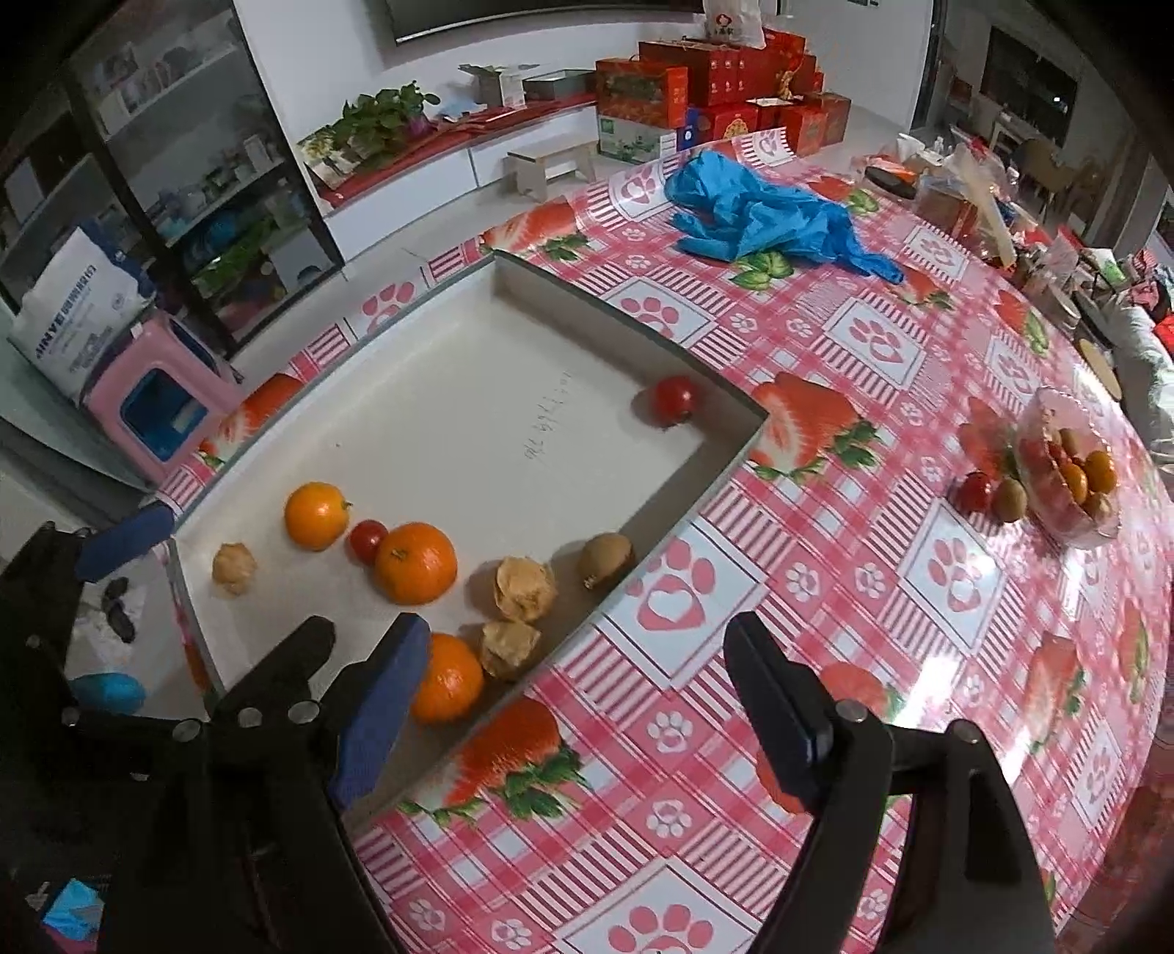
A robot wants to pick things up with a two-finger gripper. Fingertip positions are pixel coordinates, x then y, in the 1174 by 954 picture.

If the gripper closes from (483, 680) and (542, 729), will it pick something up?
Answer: Yes

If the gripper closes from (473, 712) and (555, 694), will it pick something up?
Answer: No

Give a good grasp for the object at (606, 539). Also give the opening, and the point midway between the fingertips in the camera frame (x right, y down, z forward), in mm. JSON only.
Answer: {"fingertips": [[489, 685], [532, 728]], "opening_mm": 26, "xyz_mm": [-27, 86, 174]}

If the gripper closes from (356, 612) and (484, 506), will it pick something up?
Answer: Yes

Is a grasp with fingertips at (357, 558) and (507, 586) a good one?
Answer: No

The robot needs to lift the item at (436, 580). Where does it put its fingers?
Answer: [[390, 623], [464, 523]]

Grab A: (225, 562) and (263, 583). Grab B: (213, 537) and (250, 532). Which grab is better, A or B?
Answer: A

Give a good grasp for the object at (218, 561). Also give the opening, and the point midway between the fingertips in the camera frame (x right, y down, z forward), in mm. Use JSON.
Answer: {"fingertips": [[227, 605], [262, 543]], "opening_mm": 44, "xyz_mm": [-193, 42, 210]}

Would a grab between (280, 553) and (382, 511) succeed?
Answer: Yes

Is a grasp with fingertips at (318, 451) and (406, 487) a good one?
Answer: No

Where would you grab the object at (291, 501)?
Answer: [[317, 569], [340, 484]]

